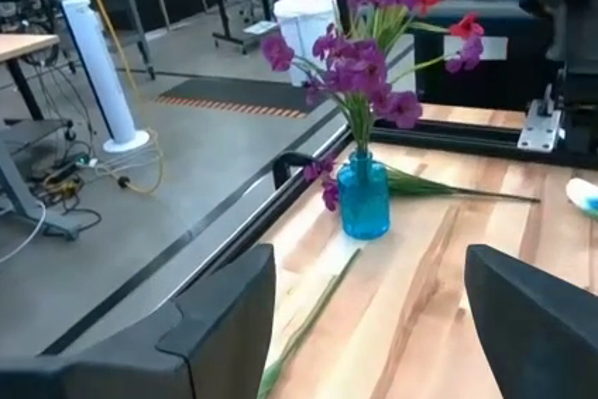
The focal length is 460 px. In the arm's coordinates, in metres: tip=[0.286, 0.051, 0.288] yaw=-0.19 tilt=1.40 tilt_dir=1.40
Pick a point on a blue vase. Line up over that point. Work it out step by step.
Blue vase: at (363, 172)
Spot straight below the gripper: below the picture
Offset right in the picture ≈ 0.010 m
Offset up in the picture ≈ 0.405 m
Picture right, in the arm's axes = (cos(yaw), sin(yaw)) = (cos(-0.19), sin(-0.19)) = (0.982, -0.189)
Picture up, in the arm's axes = (-sin(yaw), cos(yaw)) = (0.189, 0.982)
Move = offset right × picture right + offset up × picture up = 0.010 × (0.982, -0.189) + 0.405 × (0.189, 0.982) = (0.086, 0.396) m
Target = tip + move = (0.286, 0.051) + (0.086, 0.396) = (0.372, 0.447) m
Length of the move = √(0.086² + 0.396²) = 0.405 m
Lined up to begin with (within 0.02 m)? 0.405 ≥ 0.02, so no
